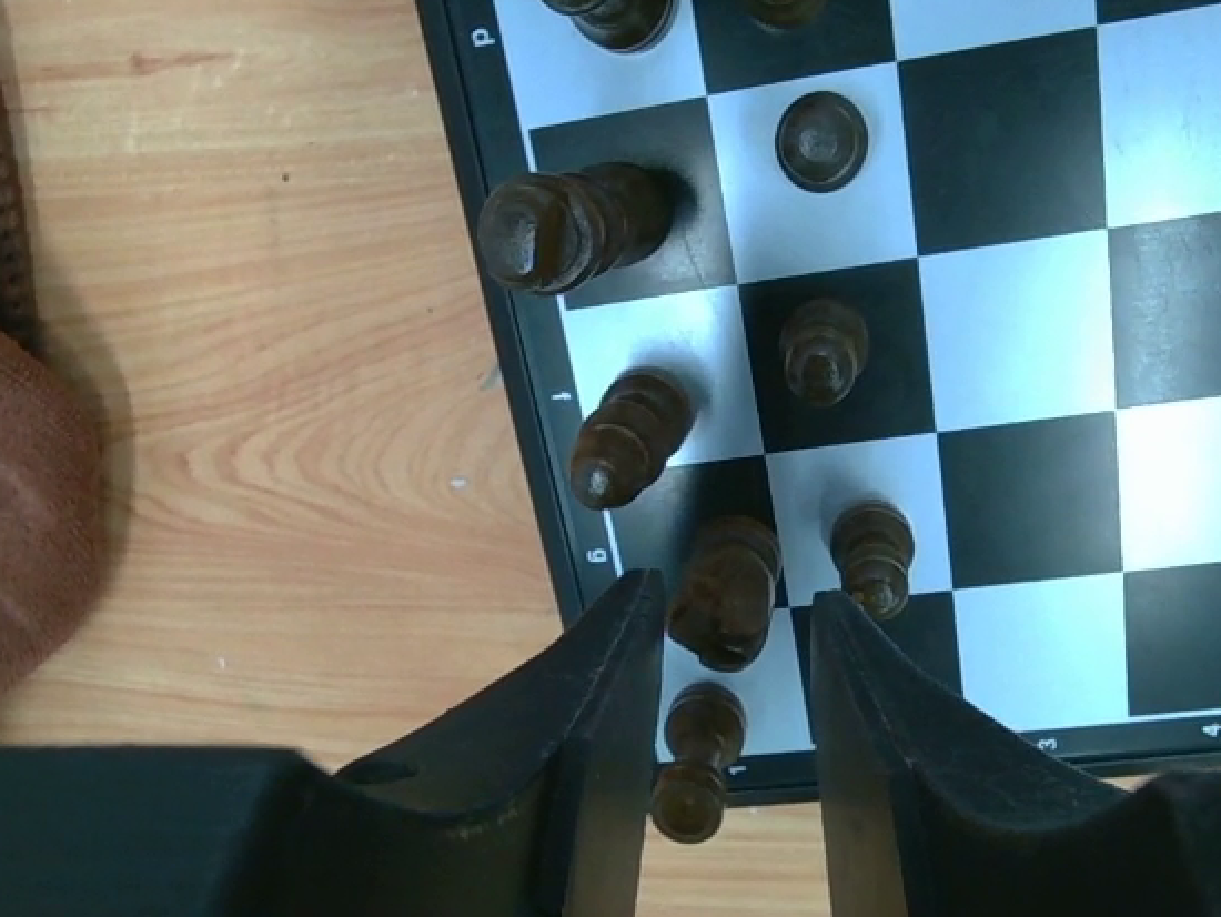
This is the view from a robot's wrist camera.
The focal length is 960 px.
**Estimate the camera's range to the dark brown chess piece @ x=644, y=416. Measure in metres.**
0.155 metres

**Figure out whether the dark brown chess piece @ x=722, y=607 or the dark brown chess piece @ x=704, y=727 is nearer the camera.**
The dark brown chess piece @ x=722, y=607

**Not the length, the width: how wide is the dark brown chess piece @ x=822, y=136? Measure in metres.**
0.014 metres

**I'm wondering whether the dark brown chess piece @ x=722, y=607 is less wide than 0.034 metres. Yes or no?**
Yes

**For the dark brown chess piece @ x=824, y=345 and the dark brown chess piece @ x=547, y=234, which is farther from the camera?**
The dark brown chess piece @ x=824, y=345

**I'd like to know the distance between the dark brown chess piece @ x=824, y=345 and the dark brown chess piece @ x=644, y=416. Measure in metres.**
0.031 metres

